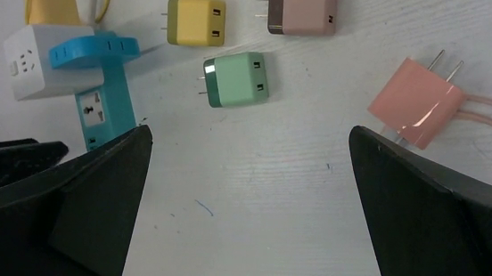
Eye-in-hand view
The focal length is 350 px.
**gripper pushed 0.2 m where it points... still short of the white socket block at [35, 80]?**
No.

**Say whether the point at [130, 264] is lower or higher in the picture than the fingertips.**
Lower.

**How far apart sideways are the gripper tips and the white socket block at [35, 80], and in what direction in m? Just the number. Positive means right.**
-0.188

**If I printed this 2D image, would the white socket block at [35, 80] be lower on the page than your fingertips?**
No.

